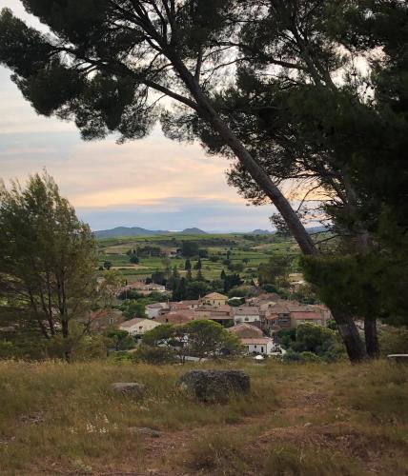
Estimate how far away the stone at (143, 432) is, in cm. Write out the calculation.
Edge pixels: (129, 428), (160, 435)
Physical span ~ 35.5 cm
Span in pixels = sqrt((160 - 129)**2 + (435 - 428)**2) = 32 px
Focal length ~ 480 px
Depth = focal length * physical span / span in pixels = 480 * 35.5 / 32 = 532.5 cm
